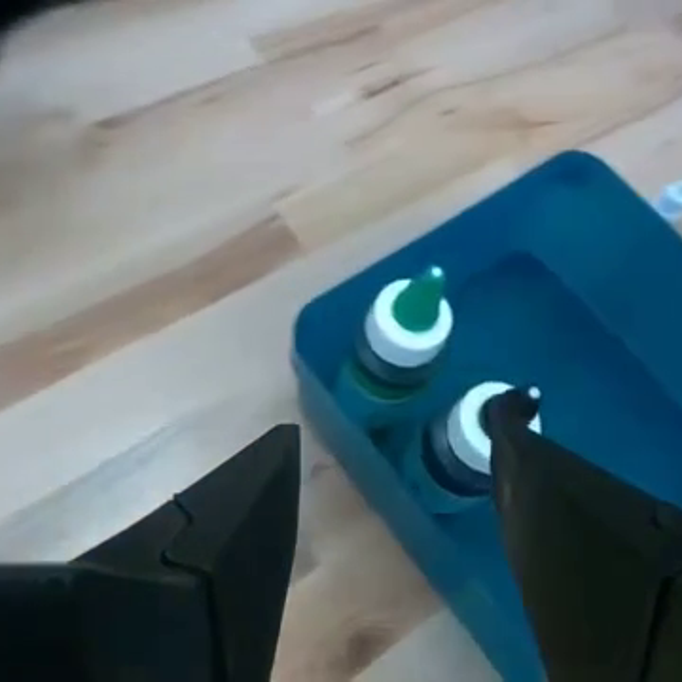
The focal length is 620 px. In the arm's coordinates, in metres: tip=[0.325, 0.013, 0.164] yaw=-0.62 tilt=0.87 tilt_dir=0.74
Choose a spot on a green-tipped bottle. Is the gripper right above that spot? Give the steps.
Green-tipped bottle: pixel (406, 326)
Going straight down, the gripper lands at: (276, 581)
Error right in the picture ≈ 0.025 m
Error up in the picture ≈ 0.066 m
Picture right, in the arm's axes = (cos(yaw), sin(yaw)) = (cos(-0.62), sin(-0.62)) = (0.814, -0.581)
Picture up, in the arm's axes = (-sin(yaw), cos(yaw)) = (0.581, 0.814)
Move = error right × picture right + error up × picture up = 0.025 × (0.814, -0.581) + 0.066 × (0.581, 0.814) = (0.059, 0.039) m
New position = tip + move = (0.325, 0.013) + (0.059, 0.039) = (0.384, 0.052) m
Length of the move = √(0.059² + 0.039²) = 0.071 m
Lined up (within 0.02 m)? 0.071 ≥ 0.02, so no
